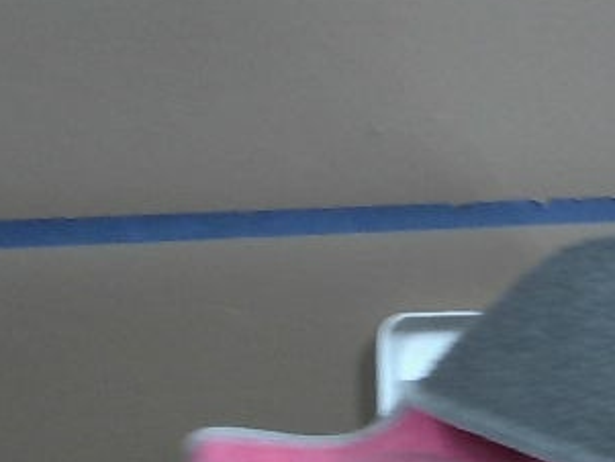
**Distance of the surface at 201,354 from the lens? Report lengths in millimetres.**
340 mm

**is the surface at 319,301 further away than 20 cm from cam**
Yes

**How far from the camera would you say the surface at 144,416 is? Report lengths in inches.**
13.2 in

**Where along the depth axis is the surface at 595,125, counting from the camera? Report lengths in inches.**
14.0 in

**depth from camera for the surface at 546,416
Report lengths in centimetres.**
20.5 cm

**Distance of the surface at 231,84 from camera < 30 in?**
Yes

